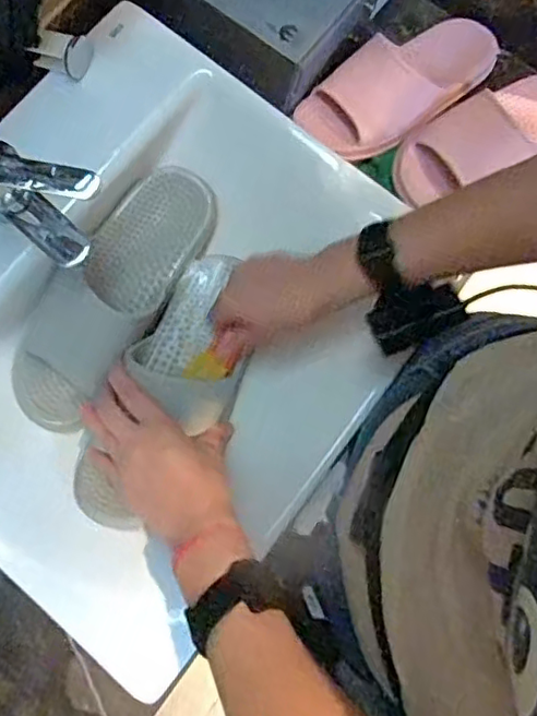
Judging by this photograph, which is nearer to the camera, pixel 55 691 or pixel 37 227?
pixel 37 227

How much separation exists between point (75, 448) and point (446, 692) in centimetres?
35.3

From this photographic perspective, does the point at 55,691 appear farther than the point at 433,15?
No

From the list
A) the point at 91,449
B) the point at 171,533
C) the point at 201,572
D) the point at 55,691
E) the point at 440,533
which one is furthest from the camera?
the point at 55,691

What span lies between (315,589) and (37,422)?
27.5 cm

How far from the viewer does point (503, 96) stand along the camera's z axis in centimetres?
71.5

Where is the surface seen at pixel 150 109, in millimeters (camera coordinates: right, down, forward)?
(-115, -240, 588)

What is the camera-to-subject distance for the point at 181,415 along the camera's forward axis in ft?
1.805

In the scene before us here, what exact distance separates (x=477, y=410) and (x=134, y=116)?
1.367ft

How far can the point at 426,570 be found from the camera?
1.158 ft

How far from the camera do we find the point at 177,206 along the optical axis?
61.0 cm

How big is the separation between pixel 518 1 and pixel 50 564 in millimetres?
715

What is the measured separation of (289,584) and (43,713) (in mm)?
324

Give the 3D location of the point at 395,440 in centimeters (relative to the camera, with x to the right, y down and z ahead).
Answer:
(7.8, 4.8, 43.7)

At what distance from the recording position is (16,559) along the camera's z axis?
1.746ft

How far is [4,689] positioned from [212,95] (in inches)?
23.11

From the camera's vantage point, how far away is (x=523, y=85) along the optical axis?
71.7 centimetres

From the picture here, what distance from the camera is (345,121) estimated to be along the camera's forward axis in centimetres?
68.4

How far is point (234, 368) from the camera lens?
0.571 meters

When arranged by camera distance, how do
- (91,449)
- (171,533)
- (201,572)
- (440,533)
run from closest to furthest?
(440,533) < (201,572) < (171,533) < (91,449)

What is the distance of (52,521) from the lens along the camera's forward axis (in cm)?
55.0

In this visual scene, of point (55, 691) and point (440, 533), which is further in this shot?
point (55, 691)

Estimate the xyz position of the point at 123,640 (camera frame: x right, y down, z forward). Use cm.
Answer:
(-11.6, 21.5, 53.9)
